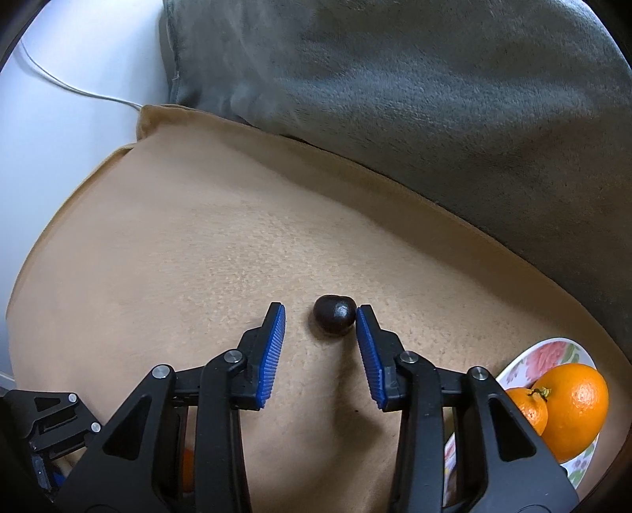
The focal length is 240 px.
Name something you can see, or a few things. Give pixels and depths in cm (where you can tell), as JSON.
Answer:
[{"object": "grey blanket", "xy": [394, 90], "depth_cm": 10.5}, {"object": "little dark fruit", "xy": [334, 315], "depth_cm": 12.0}, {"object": "flowered plate", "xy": [553, 349]}]

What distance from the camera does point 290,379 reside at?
117 millimetres

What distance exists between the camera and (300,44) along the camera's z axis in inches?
4.46

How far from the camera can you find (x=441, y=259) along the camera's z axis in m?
0.147

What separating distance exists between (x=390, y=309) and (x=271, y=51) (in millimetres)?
193

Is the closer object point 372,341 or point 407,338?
point 372,341

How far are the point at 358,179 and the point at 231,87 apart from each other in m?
0.165

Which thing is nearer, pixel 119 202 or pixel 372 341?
pixel 372 341

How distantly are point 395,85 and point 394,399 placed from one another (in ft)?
0.464

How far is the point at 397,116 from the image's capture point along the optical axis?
0.112 m

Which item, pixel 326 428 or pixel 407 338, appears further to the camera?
pixel 407 338

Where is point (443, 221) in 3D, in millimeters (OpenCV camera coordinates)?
(85, -19, 148)

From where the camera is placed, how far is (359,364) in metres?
0.120

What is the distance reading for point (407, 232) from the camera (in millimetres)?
158

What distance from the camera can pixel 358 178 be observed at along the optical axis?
17.3 cm

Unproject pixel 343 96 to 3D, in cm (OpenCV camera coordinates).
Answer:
(1.5, -9.0, 12.3)

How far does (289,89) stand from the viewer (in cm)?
14.1

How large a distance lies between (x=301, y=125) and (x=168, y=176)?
0.463 feet
